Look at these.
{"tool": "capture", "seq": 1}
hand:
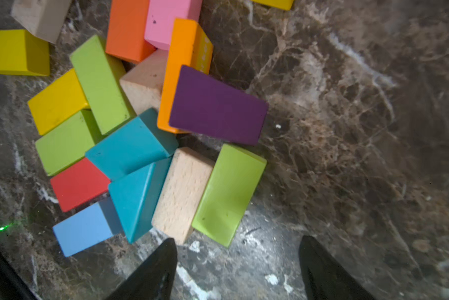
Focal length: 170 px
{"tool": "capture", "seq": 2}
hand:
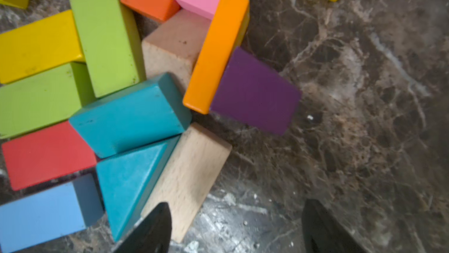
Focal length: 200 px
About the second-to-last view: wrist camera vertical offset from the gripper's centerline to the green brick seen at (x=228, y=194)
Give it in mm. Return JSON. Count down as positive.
{"down_mm": -13}
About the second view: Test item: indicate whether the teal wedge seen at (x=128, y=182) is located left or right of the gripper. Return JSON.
{"answer": "left"}
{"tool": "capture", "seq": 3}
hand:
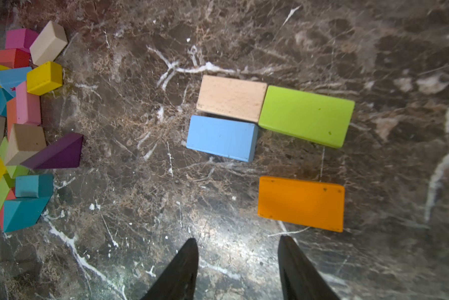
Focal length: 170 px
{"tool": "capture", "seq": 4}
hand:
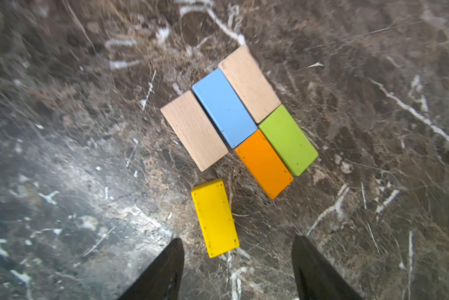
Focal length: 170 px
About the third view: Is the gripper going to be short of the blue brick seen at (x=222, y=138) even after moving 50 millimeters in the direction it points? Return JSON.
{"answer": true}
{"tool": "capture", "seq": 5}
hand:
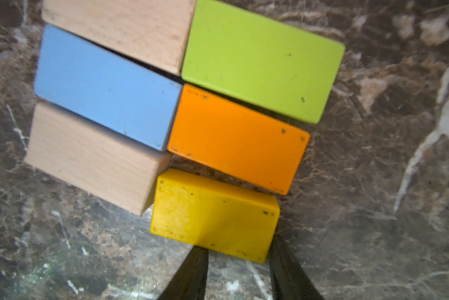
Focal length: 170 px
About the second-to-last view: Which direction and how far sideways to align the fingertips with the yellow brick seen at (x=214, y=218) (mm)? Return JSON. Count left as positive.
{"left_mm": 23}
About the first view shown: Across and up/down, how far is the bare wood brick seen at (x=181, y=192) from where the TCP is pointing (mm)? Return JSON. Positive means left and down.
{"left_mm": 42, "down_mm": -9}
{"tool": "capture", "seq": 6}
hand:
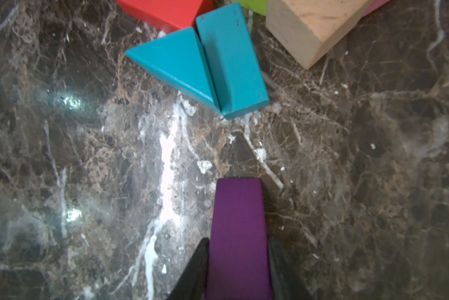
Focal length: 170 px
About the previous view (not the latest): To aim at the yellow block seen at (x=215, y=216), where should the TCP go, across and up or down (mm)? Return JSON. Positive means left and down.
{"left_mm": 12, "down_mm": -25}
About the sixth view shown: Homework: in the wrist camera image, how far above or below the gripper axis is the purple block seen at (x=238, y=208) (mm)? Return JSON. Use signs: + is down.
{"down_mm": -20}
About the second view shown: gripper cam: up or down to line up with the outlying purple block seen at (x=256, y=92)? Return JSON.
{"answer": "up"}
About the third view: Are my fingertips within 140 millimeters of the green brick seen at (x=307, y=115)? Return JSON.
{"answer": true}
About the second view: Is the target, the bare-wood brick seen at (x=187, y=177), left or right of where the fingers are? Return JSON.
{"answer": "left"}
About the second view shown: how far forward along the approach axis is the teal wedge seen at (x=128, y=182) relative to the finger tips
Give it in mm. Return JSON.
{"answer_mm": 13}
